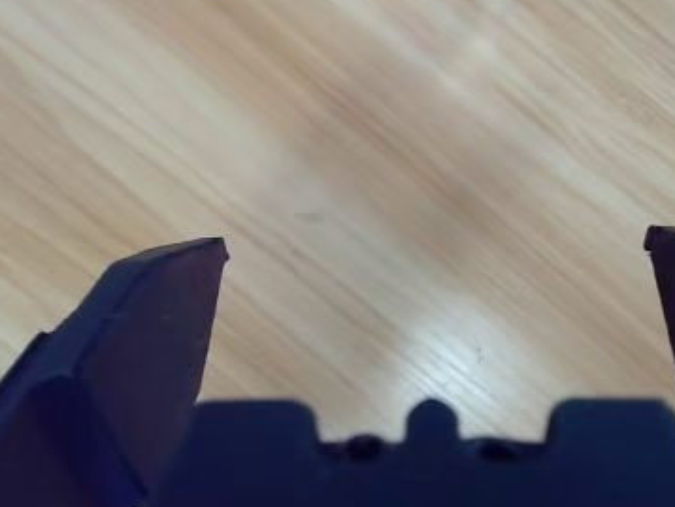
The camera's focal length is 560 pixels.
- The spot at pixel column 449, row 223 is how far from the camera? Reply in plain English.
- Maybe 30 cm.
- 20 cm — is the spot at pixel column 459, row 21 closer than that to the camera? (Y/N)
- N
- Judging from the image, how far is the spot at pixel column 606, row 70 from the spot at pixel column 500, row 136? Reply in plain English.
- About 7 cm.
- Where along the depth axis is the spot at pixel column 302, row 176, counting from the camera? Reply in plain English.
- It's about 31 cm away.
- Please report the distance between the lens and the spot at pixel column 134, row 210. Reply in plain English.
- I'd say 31 cm.
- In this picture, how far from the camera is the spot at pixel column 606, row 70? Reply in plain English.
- Roughly 30 cm.
